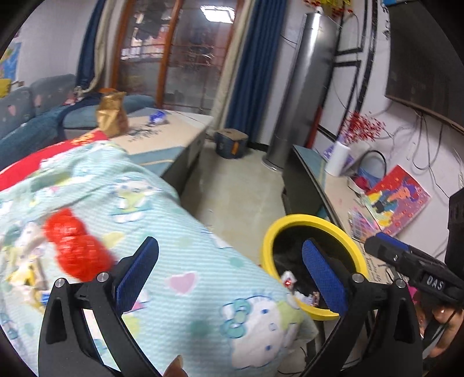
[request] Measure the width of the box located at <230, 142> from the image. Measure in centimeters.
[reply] 32.2
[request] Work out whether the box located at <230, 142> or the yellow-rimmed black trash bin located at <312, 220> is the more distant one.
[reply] box
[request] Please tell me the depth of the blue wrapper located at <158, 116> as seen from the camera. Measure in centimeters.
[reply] 106.4
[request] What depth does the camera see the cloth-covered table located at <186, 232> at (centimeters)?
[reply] 24.1
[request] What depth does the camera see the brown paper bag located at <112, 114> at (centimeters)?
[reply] 72.5
